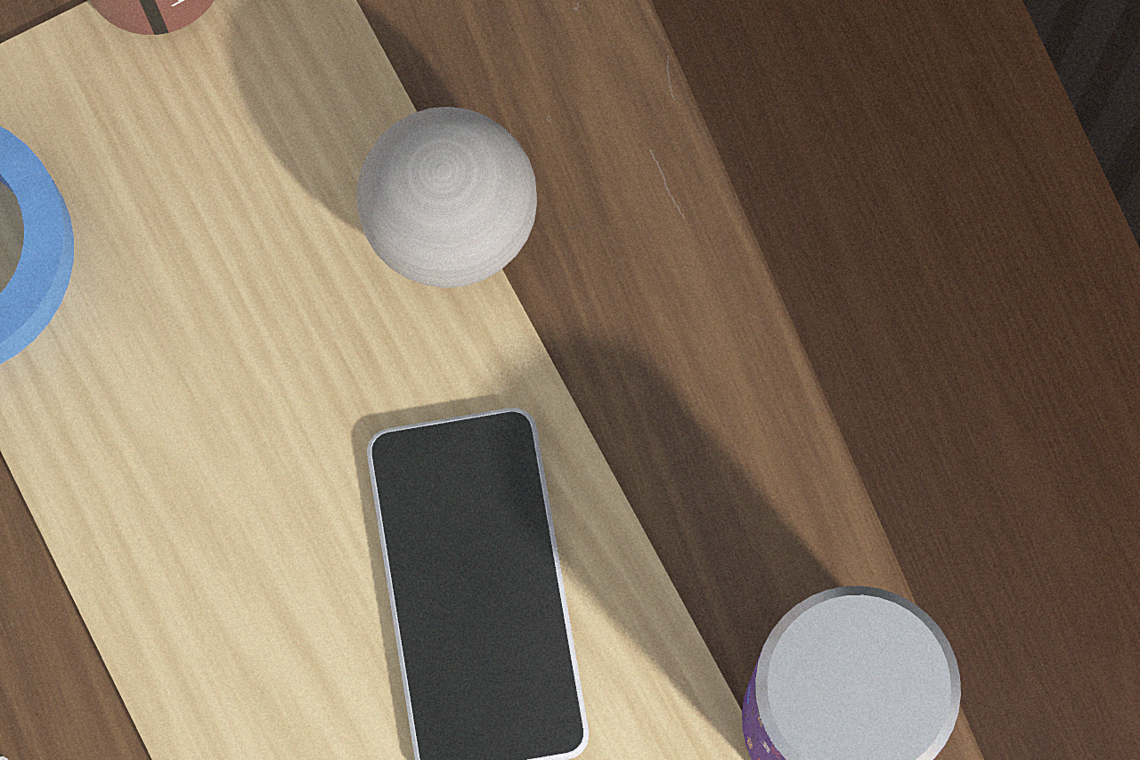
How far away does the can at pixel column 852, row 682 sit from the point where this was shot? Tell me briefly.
101.7 cm.

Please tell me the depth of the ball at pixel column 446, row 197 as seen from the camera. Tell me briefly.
Depth: 110.1 cm.

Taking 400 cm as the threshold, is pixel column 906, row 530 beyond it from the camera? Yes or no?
no

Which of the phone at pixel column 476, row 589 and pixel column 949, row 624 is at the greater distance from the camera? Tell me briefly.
My answer is pixel column 949, row 624.

